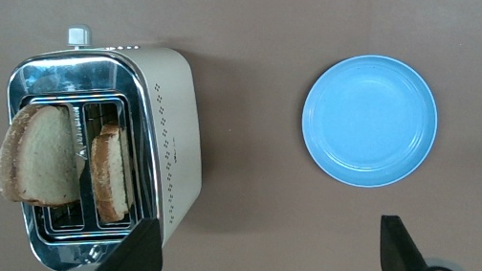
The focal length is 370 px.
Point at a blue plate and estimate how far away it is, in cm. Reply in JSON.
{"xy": [368, 113], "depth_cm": 56.0}
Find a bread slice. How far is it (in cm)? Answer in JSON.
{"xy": [37, 165], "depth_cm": 36.5}
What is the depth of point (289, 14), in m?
0.552
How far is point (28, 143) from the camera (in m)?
0.355
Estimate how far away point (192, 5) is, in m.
0.552
